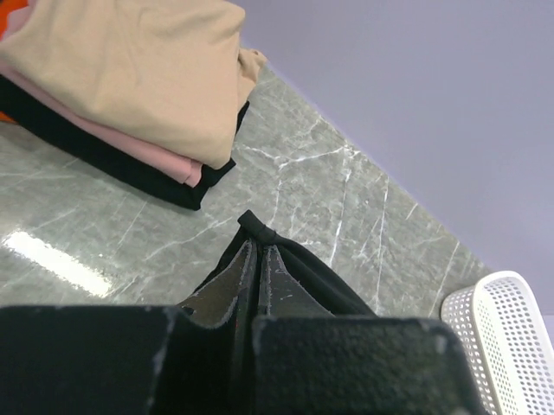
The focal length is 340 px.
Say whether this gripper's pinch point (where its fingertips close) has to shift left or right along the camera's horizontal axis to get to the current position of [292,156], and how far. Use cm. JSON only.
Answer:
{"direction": "right", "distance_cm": 3.3}

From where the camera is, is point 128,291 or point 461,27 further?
point 461,27

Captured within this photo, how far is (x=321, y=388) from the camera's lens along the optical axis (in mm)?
29

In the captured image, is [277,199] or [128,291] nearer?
[128,291]

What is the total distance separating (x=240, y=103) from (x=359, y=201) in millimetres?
300

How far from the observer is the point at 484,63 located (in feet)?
1.557

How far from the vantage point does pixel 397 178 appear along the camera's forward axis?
27.40 inches

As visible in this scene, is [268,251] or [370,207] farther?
[370,207]

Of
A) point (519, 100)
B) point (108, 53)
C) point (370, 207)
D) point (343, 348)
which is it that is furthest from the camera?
point (370, 207)

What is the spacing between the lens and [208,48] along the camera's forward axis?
39.1 centimetres

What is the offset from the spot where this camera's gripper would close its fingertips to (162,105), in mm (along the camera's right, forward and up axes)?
(-108, 189, 122)

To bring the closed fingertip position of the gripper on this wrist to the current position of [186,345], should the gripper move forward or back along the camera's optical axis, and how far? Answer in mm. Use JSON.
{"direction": "back", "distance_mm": 107}

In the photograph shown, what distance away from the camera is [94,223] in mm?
382

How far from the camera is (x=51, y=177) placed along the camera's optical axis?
372 mm

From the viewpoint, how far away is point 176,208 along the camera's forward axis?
437 mm

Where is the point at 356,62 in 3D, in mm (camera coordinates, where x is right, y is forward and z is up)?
(130, 544, 238)

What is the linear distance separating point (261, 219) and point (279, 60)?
293 mm

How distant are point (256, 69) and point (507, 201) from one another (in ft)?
1.749

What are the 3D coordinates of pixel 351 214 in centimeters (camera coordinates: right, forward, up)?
(13.3, 60.2, -0.9)

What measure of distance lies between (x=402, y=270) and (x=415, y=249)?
2.48 inches

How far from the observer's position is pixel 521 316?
27.74 inches

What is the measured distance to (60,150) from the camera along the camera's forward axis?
38.4 centimetres

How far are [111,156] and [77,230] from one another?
0.292 feet

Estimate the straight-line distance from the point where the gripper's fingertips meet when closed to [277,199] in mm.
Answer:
379

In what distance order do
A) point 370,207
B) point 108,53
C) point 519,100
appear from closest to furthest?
point 108,53 < point 519,100 < point 370,207

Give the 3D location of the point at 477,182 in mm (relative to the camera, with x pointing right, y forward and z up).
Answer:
(381, 634, 51)

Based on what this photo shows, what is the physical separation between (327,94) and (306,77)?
49 mm
